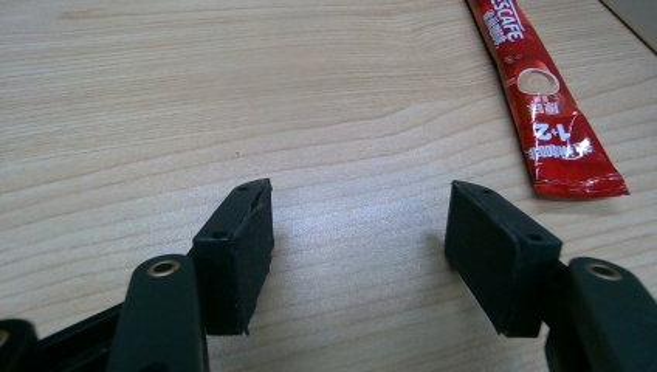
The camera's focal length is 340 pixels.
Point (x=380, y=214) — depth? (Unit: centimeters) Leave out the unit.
11
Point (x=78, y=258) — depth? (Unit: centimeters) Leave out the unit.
10
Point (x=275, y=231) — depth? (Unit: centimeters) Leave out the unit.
11
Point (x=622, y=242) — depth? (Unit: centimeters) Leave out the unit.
11
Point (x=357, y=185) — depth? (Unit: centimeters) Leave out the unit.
12
